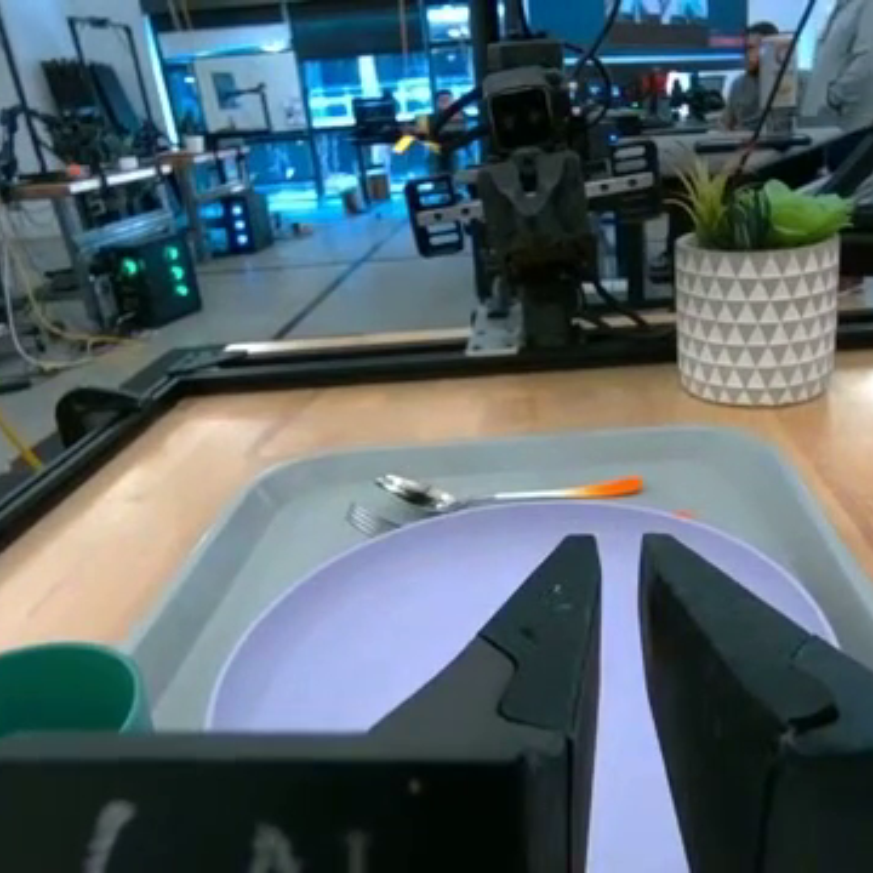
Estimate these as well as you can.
Measure how far the cup at (64, 687) sits above or below the gripper's centerline in the wrist view. Give it in millimeters. A rough figure will do. Reply in plain English.

Nudge it 91 mm down.

hmm, the spoon at (425, 495)... left of my hand or right? Reply in plain English.

Left for the spoon at (425, 495).

How far must the arm move sideways so the gripper is aligned with the plate at (369, 626) (millimeters)? A rough figure will do. Reply in plain English.

I'd say 100 mm to the left.

